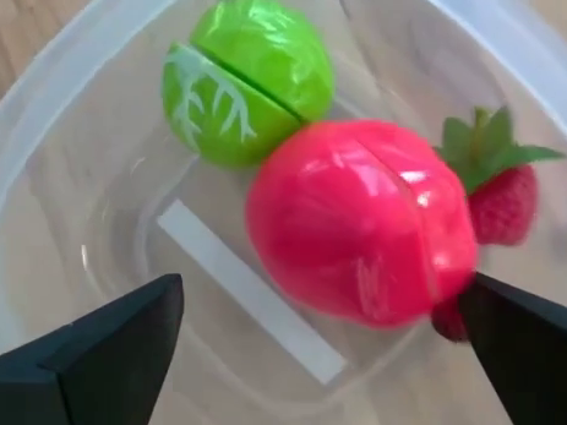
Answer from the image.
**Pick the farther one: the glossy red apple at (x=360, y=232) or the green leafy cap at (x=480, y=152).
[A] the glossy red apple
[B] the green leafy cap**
B

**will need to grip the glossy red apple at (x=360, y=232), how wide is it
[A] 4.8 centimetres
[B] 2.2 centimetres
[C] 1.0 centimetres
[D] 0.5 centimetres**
A

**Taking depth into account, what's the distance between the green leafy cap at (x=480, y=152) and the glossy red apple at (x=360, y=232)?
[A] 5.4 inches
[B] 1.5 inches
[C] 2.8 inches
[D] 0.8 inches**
C

